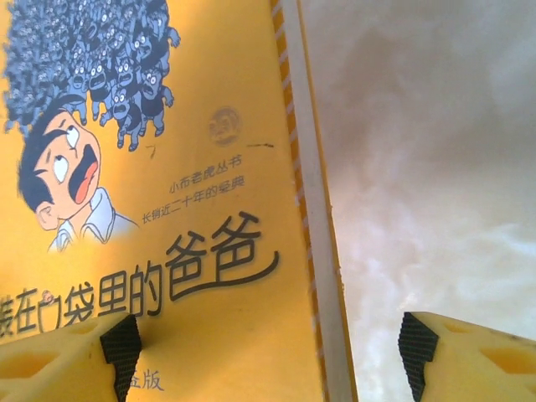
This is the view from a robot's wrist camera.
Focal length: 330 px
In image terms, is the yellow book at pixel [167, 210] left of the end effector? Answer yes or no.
Yes

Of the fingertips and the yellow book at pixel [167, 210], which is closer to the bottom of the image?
The fingertips

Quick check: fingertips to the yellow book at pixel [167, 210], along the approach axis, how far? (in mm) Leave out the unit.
10

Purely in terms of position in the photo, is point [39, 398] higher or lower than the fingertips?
Lower

